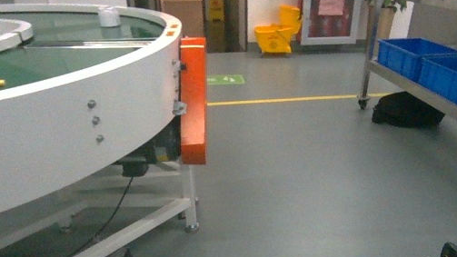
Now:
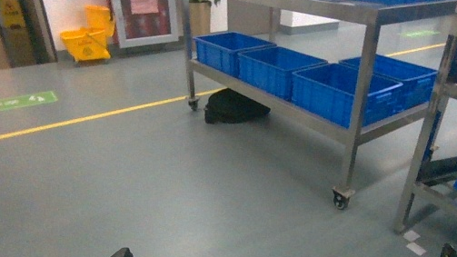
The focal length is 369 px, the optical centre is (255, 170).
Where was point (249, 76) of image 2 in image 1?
[429, 81]
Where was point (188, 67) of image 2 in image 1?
[366, 67]
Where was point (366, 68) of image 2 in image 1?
out of view
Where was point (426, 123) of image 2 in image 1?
out of view
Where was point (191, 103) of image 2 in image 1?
[361, 101]
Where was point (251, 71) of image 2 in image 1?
[433, 76]
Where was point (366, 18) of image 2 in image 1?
out of view
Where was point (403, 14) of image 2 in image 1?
out of view
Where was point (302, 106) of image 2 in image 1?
out of view
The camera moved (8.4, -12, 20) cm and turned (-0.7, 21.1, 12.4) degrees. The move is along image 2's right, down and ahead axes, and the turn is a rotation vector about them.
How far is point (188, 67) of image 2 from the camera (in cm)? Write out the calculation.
Same point in image 1: (366, 67)
Lens distortion: small
Without the rotation = (366, 67) rotated by (0.7, -21.1, -12.4) degrees = (204, 59)
Parallax in x = 204 - 188 = 16 px
Pixels from centre = 204 - 255 = -51 px
Depth = (focal length × move right - pixels from centre × move ahead) / parallax = (369 × 8.4 - (-51) × 20) / 16 = (3099.6 - (-1020)) / 16 = 4119.6 / 16 = 257.5 cm
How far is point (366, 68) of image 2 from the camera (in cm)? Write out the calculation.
Same point in image 1: out of view, so can't triangulate
Estimated depth ≈ 138.7 cm
